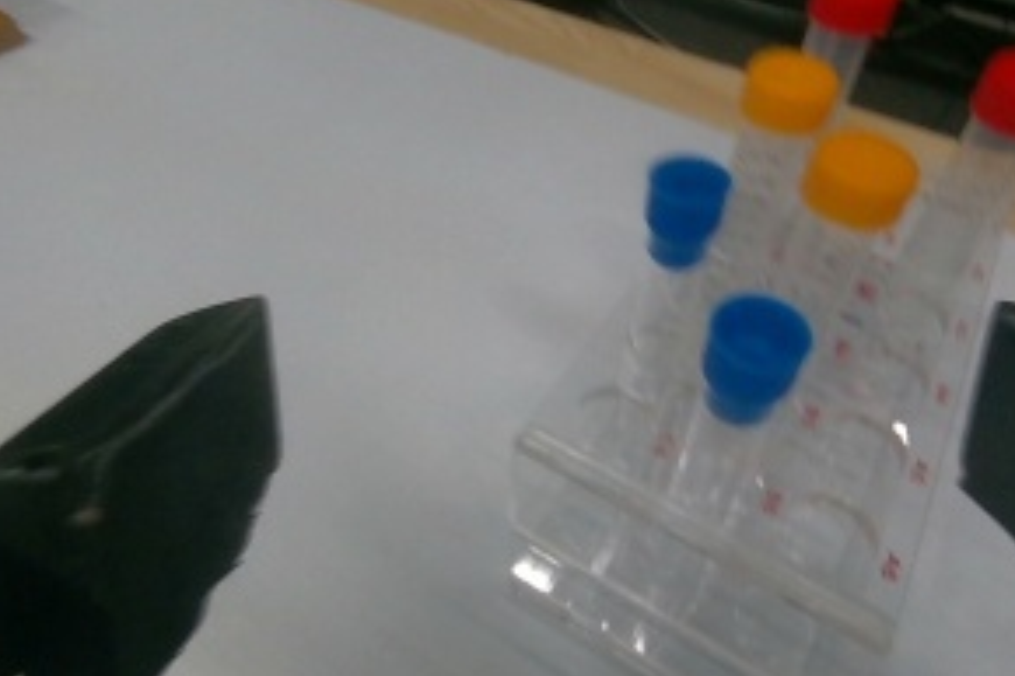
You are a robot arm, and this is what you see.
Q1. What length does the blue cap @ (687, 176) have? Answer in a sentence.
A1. It's 2.3 cm long.

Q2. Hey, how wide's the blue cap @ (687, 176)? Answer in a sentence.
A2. I'd put it at 1.4 cm.

